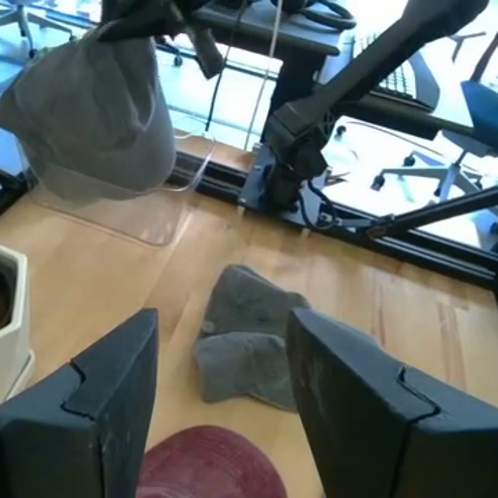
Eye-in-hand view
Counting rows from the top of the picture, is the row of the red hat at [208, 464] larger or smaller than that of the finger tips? larger
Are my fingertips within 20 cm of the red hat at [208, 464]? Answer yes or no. no
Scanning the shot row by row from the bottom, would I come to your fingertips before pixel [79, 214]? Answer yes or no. yes
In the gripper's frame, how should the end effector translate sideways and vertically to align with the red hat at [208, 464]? right 1.0 cm, down 24.7 cm
